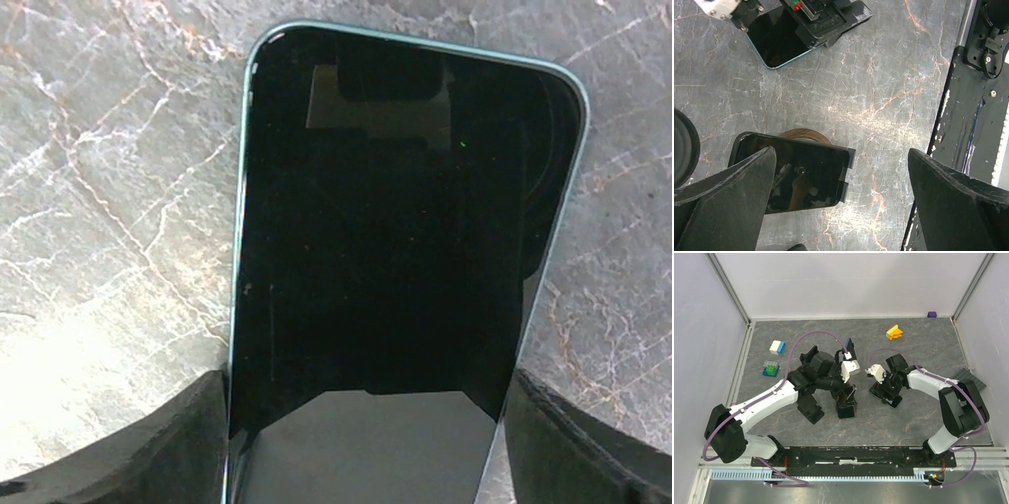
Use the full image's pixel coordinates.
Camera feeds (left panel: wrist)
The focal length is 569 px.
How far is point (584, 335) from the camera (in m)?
0.15
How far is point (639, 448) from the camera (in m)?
0.09
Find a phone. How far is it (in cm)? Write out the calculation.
Location: (399, 221)
Edges: (232, 286), (525, 329)
Apparent size = √((525 - 232)² + (329 - 286)²) = 296 px
Real size ≈ 7.4 cm
Distance from the camera = focal length · real size / apparent size = 569 · 7.4 / 296 = 14.2 cm
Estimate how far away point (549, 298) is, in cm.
14.1
